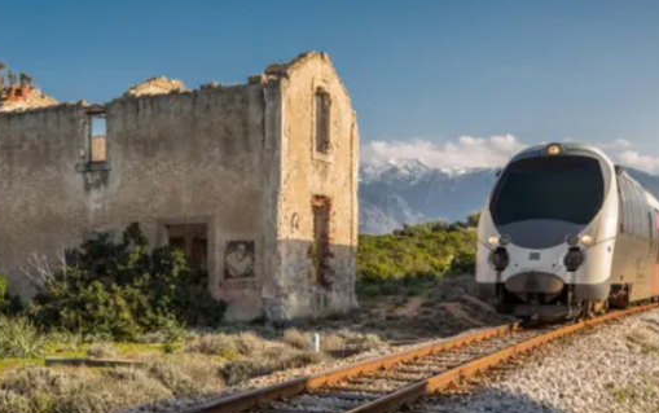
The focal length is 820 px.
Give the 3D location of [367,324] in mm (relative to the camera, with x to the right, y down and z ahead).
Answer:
(892, 2800, 19380)

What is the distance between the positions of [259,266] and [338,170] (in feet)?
14.4

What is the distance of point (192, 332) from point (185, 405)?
8.39 metres

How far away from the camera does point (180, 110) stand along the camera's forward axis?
20.3m

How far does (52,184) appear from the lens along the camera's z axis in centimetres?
2176

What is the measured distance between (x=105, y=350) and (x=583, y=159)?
9.25 metres

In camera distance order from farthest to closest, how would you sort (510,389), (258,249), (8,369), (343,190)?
(343,190)
(258,249)
(8,369)
(510,389)

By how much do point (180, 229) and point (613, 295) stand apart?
441 inches

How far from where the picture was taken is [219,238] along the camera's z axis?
1958 cm

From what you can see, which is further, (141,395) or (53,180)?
(53,180)

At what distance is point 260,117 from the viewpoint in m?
19.4

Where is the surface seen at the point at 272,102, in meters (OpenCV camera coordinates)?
(-1.35, -2.45, 19.26)

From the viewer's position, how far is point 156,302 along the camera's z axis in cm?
1800

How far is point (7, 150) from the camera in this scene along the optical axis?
22.6 metres

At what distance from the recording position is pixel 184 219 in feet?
65.5

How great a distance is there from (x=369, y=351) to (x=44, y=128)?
42.4 feet

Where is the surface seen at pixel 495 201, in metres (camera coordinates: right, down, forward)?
(3.15, -0.10, 15.53)

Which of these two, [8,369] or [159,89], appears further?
[159,89]

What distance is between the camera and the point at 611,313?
19.1 metres

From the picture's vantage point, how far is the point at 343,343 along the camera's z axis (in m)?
14.9

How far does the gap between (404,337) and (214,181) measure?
246 inches

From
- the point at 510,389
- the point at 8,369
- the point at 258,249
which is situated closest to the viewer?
the point at 510,389

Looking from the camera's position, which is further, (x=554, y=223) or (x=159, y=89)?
(x=159, y=89)
